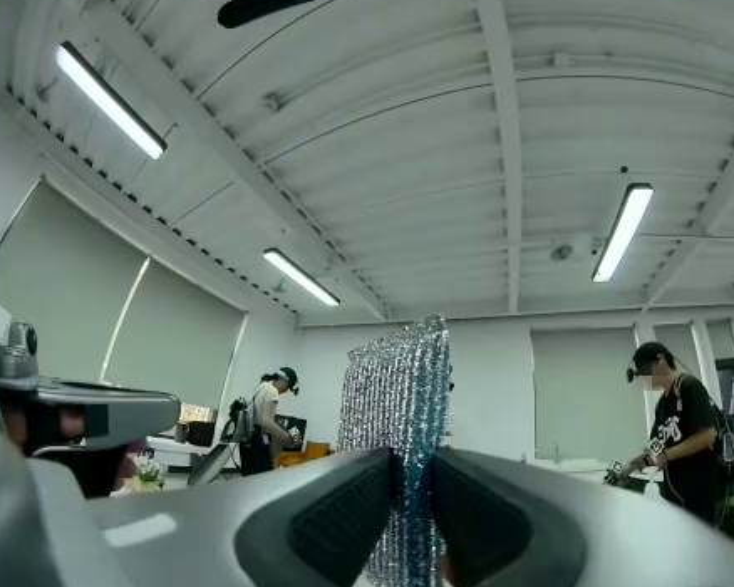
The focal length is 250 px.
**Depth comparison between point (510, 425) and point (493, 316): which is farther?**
That would be point (493, 316).

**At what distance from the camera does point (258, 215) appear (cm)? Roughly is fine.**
I'd say 247 centimeters.

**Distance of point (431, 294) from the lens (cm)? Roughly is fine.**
The camera is 325 centimeters from point (431, 294).

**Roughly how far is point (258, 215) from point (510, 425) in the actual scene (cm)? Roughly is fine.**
They're about 359 centimeters apart.

